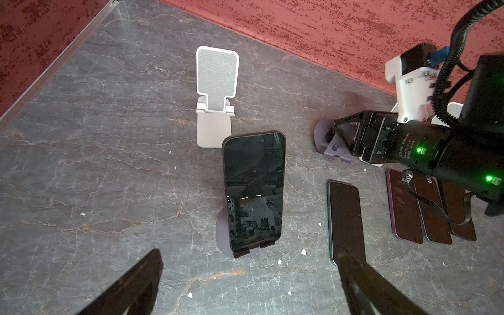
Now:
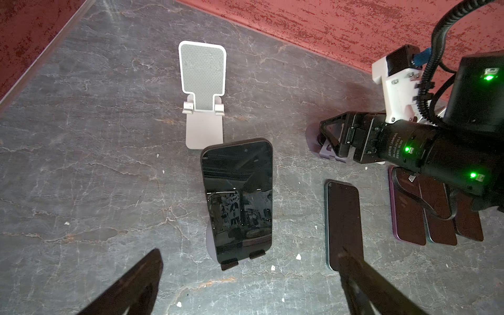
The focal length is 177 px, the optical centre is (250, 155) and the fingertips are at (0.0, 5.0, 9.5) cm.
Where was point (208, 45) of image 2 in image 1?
[223, 50]
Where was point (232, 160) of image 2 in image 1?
[246, 153]
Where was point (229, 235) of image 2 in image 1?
[237, 230]
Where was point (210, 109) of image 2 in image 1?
[221, 110]
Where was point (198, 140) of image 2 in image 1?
[208, 139]
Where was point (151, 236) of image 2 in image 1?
[163, 228]
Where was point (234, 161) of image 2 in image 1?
[248, 154]
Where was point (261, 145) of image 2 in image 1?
[275, 137]
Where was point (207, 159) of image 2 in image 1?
[228, 147]
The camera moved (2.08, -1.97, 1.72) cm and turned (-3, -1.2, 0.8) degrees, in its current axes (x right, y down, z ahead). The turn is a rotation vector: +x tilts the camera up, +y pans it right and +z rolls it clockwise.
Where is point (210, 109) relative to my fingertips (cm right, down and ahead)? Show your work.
In image 1: (221, 110)
Lens distortion: small
With the camera's turn undone = (221, 110) rotated by (3, 1.2, -0.8) degrees = (224, 101)
Shift in x = 224 − 210 = 14 px
Pixels from centre = 224 − 250 = -26 px
Depth = (focal length × move right − pixels from centre × move ahead) / shift = (177 × 2.08 − (-26) × 1.72) / 14 = (368.16 − (-44.72)) / 14 = 412.88 / 14 = 29.5 cm
Right of the camera ≈ -6.6 cm
Down from the camera ≈ -7.3 cm
Offset = (right, down, depth) − fingertips = (-6.6, -7.3, 29.5) − (0.0, 5.0, 9.5) = (-6.6, -12.3, 20.0) cm
Would closing now pinch that exact spot? no
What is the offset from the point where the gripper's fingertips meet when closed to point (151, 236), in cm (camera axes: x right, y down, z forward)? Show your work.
In image 1: (163, 228)
Lens distortion: small
With the camera's turn undone = (163, 228) rotated by (3, 1.2, -0.8) degrees = (170, 218)
Shift in x = 170 − 151 = 19 px
Pixels from centre = 170 − 250 = -80 px
Depth = (focal length × move right − pixels from centre × move ahead) / shift = (177 × 2.08 − (-80) × 1.72) / 19 = (368.16 − (-137.6)) / 19 = 505.76 / 19 = 26.6 cm
Right of the camera ≈ -14.8 cm
Down from the camera ≈ 11.3 cm
Offset = (right, down, depth) − fingertips = (-14.8, 11.3, 26.6) − (0.0, 5.0, 9.5) = (-14.8, 6.3, 17.1) cm
Would closing now pinch that exact spot? no
